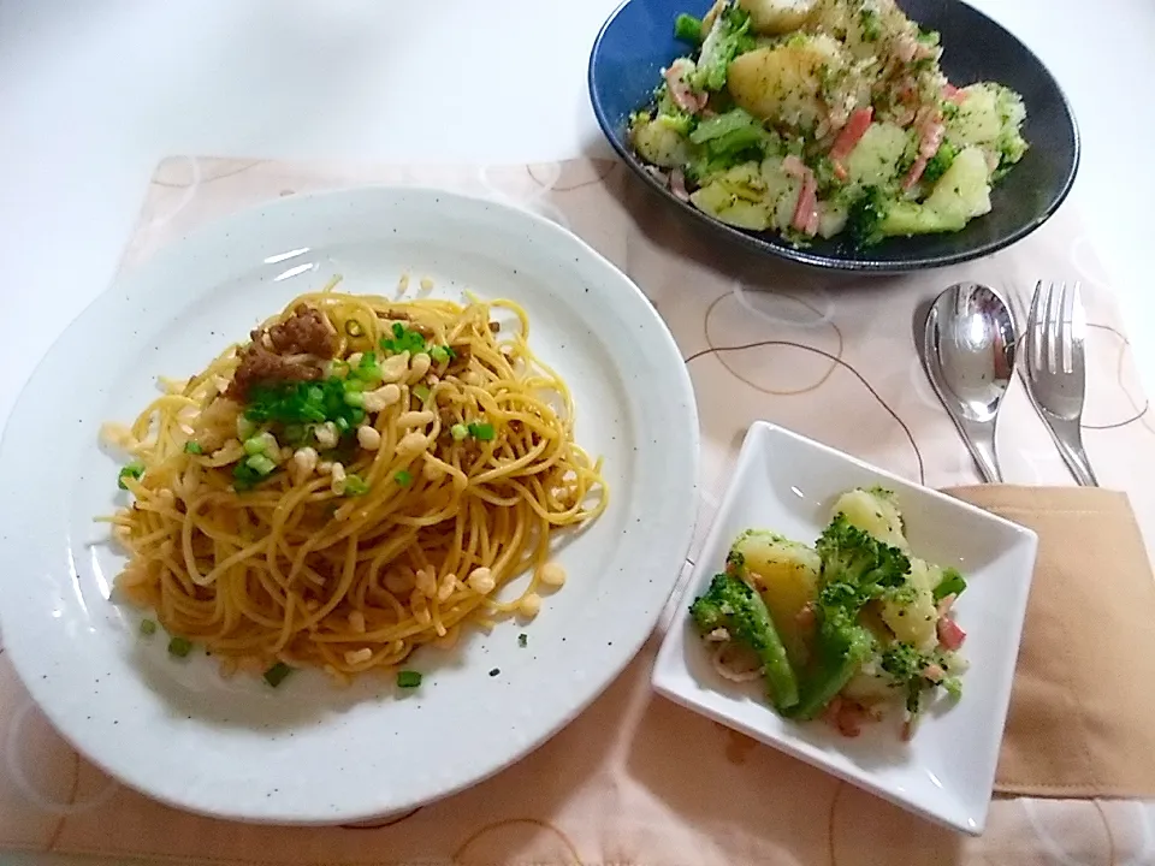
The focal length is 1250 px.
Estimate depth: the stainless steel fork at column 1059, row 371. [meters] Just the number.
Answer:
0.530
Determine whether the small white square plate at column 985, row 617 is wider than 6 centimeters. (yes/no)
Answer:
Yes.
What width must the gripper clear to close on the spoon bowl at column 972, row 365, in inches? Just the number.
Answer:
1.5
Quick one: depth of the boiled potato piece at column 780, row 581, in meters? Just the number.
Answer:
0.447
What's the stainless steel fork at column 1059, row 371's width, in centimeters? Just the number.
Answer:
2.7
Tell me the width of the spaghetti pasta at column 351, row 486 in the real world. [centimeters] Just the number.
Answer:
17.1
